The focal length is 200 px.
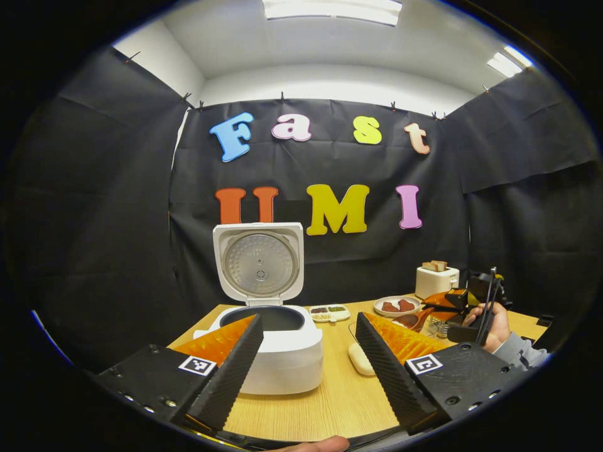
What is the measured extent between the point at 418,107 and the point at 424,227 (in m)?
1.14

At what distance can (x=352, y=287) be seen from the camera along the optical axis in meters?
1.06

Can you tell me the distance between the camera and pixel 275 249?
502 millimetres

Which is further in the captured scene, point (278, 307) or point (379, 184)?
point (379, 184)

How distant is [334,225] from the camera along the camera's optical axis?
3.519 feet

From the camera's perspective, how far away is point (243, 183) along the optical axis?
3.329ft

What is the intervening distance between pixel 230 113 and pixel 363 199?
103.4 cm

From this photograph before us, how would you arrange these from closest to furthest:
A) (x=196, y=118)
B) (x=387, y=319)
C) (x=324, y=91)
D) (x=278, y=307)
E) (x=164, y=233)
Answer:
(x=278, y=307) → (x=387, y=319) → (x=164, y=233) → (x=196, y=118) → (x=324, y=91)

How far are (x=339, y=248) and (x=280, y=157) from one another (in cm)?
65.6

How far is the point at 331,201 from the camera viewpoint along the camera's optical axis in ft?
3.50

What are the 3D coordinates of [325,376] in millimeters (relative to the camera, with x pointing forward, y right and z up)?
(341, 48, -400)

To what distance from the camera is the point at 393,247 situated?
1.10 meters

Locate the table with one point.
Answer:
(336, 389)

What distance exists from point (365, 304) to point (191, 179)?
1.15 metres

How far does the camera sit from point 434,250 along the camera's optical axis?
111.4 centimetres

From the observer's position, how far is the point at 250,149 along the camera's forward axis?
3.391 ft

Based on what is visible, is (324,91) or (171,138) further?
(324,91)

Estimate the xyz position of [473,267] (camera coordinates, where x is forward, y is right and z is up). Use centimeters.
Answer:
(97.7, 117.7, -31.9)

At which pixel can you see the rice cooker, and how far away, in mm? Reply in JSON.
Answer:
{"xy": [272, 341], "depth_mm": 273}
